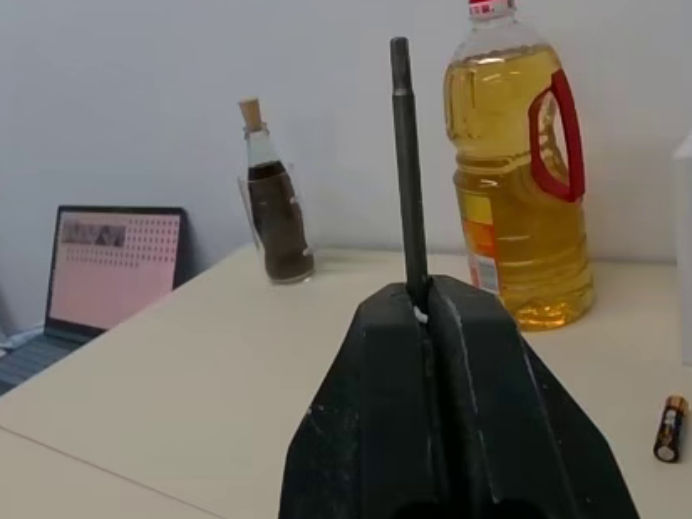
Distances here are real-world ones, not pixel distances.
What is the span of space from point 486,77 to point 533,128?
0.167 ft

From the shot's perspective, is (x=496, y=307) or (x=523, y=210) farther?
(x=523, y=210)

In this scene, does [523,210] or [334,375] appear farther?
[523,210]

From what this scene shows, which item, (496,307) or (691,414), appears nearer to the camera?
(496,307)

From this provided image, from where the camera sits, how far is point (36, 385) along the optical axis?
2.177 ft

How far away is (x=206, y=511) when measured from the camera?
434mm

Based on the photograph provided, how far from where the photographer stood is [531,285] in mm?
524

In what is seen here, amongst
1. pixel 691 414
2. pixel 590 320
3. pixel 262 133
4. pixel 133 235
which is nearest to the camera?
pixel 691 414

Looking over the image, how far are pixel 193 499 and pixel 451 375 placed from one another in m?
0.42

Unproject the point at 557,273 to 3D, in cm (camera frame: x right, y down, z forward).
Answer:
(16.8, 1.1, 52.1)

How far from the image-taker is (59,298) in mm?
1156

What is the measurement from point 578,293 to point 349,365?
0.49m

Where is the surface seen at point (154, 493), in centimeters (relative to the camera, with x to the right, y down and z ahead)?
(-13.3, 16.4, 46.6)

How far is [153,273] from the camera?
1009mm

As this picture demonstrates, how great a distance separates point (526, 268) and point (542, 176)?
2.93 inches

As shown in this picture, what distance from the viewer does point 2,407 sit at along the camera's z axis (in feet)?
2.10

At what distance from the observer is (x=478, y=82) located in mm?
476

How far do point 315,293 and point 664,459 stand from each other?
0.41 metres

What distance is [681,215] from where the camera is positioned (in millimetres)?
415

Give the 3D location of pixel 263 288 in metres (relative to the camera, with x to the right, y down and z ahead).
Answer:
(-0.093, 0.033, 0.755)

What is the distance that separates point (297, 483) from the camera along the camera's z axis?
0.211 ft

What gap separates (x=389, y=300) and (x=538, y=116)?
42.5 centimetres

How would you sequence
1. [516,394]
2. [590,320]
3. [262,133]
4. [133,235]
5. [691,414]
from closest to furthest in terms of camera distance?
[516,394] → [691,414] → [590,320] → [262,133] → [133,235]
